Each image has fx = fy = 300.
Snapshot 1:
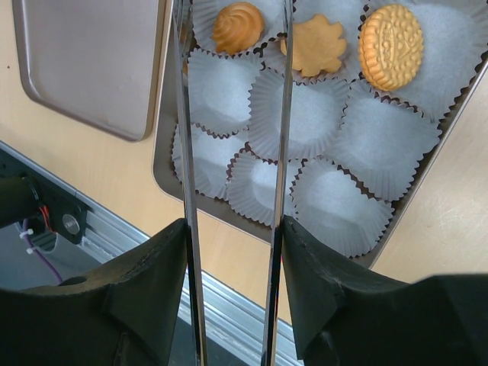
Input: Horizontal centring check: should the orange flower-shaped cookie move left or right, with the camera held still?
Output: left
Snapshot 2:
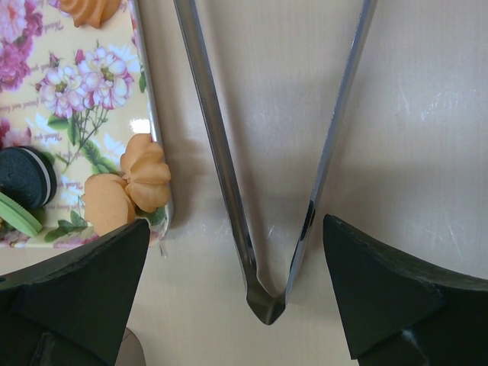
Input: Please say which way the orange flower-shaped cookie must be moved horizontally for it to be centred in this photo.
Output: right
